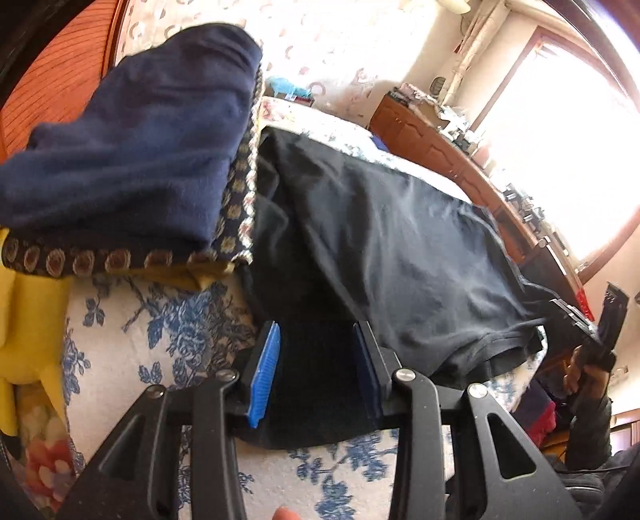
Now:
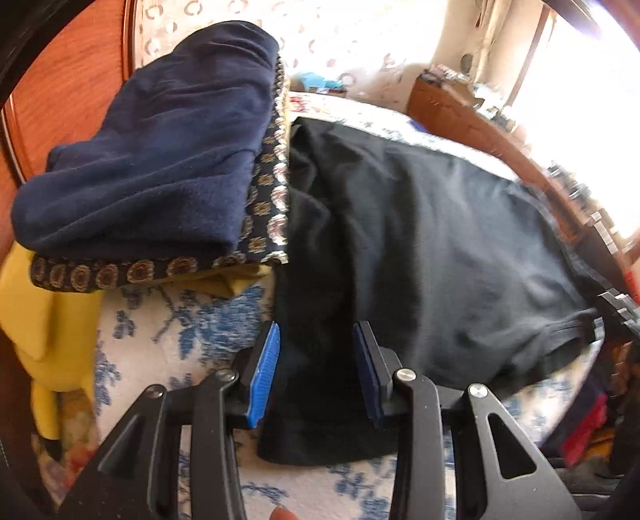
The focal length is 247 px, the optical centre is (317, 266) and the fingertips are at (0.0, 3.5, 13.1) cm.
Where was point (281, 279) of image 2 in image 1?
[246, 278]
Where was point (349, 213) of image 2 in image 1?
[308, 222]
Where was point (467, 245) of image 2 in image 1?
[415, 258]
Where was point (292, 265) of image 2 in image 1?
[255, 266]
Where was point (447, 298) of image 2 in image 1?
[394, 303]
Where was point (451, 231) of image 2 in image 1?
[400, 244]
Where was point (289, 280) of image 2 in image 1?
[252, 279]
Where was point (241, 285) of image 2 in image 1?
[207, 281]
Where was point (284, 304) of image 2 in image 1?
[249, 302]
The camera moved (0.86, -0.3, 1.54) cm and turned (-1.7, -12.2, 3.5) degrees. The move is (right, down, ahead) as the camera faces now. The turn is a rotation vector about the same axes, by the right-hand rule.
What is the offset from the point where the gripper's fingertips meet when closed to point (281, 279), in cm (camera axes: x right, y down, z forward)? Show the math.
In image 1: (246, 278)
Lens distortion: too large to triangulate
Depth by eye ≈ 14.8 cm
Right of the camera = (x − centre x) × depth / focal length = (281 − 317) × 14.8 / 247 = -2.2 cm
Down from the camera = (y − centre y) × depth / focal length = (279 − 266) × 14.8 / 247 = 0.8 cm
From the fingertips = (right, down, depth) − fingertips = (-2.2, 0.8, 14.8) − (0.0, 3.5, 13.1) = (-2.2, -2.7, 1.7) cm
Is that point where the fingertips would close? no
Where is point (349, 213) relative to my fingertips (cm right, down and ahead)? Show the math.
In image 1: (308, 222)
Lens distortion: small
Corrected for the turn = (308, 222) rotated by (1.7, 12.2, -3.5) degrees = (358, 213)
Parallax in x = 358 − 349 = 9 px, too small to triangulate
Depth by eye ≈ 16.5 cm
Right of the camera = (x − centre x) × depth / focal length = (349 − 317) × 16.5 / 247 = 2.1 cm
Down from the camera = (y − centre y) × depth / focal length = (213 − 266) × 16.5 / 247 = -3.5 cm
From the fingertips = (right, down, depth) − fingertips = (2.1, -3.5, 16.5) − (0.0, 3.5, 13.1) = (2.1, -7.0, 3.4) cm
Is that point where the fingertips would close? no
